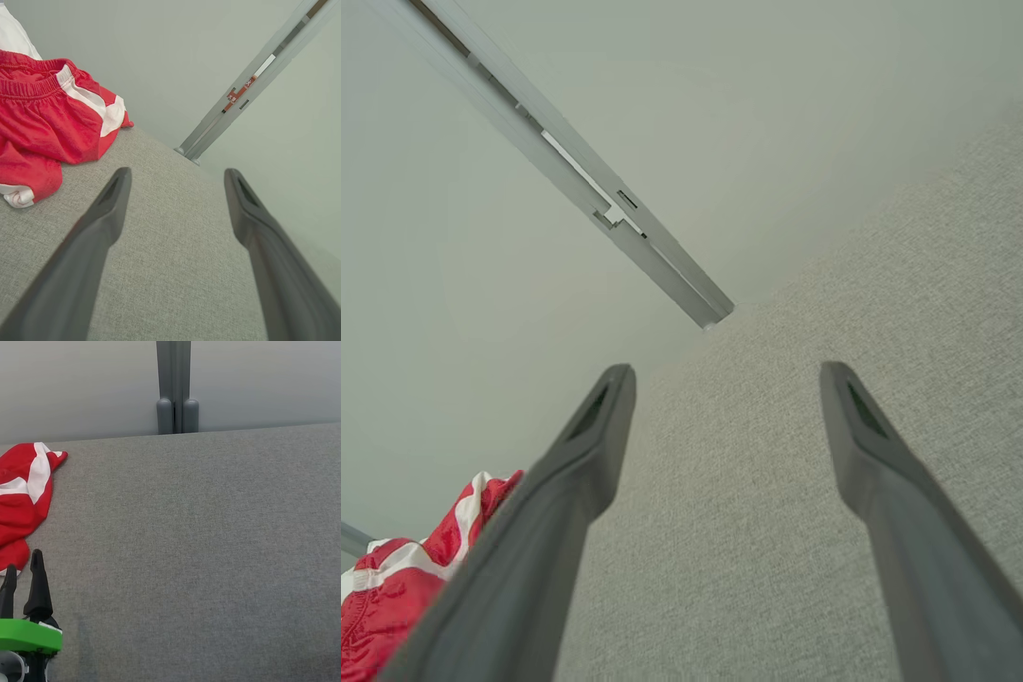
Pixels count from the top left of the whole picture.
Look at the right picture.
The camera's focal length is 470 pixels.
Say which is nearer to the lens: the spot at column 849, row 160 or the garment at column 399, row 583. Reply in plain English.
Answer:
Going with the garment at column 399, row 583.
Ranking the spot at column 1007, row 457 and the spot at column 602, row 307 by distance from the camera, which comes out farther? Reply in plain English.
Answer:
Farther: the spot at column 602, row 307
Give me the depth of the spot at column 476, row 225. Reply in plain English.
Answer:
Roughly 750 millimeters.
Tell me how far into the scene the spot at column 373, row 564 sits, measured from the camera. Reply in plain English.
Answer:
About 488 millimeters from the camera.
